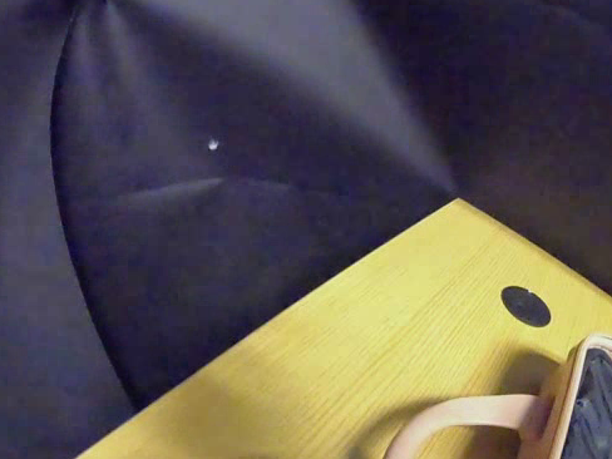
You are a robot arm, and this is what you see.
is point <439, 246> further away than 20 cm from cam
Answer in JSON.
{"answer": true}
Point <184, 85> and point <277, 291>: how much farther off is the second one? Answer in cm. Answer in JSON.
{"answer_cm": 8.1}
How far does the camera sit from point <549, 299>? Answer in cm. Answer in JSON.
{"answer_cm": 35.6}
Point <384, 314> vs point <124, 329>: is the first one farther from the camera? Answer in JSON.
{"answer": false}
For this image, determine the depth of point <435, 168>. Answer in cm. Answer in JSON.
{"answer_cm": 46.0}
